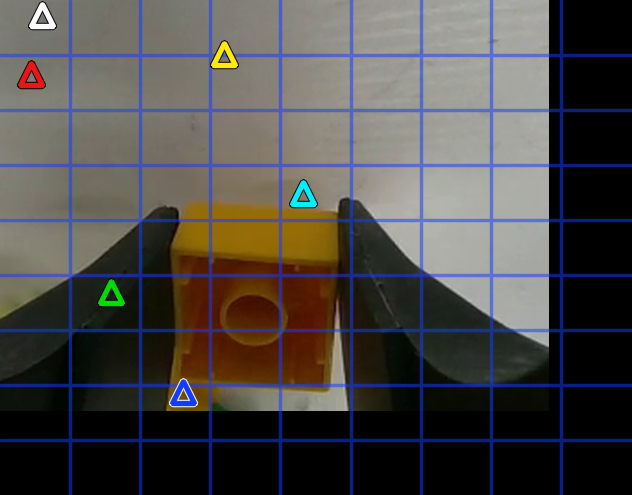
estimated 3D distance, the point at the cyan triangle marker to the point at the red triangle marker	6.9 cm
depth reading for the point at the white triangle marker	15.3 cm
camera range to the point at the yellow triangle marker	15.7 cm
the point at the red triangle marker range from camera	15.9 cm
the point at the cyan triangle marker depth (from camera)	17.2 cm
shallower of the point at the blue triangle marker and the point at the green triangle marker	the point at the green triangle marker
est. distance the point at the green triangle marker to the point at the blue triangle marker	7.6 cm
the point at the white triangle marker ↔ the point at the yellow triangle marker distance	4.1 cm
